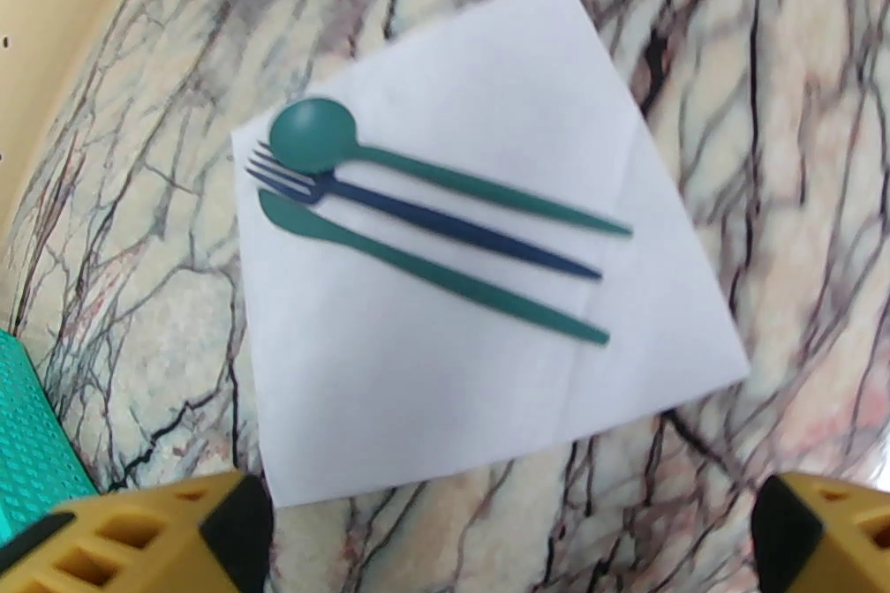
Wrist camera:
With pixel x increasing to the right, is the image centre's x minus the green spoon @ (311, 132)'s x-coordinate positive or negative?
positive

If someone looks at a mirrored copy of this photo, which side, left or right, should they search for the green spoon @ (311, 132)?
right

